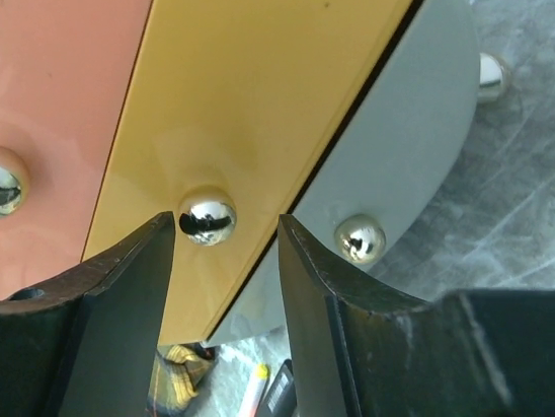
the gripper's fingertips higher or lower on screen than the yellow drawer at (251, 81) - Lower
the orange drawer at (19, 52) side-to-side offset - Left 5 centimetres
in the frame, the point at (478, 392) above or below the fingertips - Below
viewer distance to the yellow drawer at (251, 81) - 13 centimetres
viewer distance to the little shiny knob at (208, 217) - 15 centimetres
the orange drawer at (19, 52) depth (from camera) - 11 centimetres
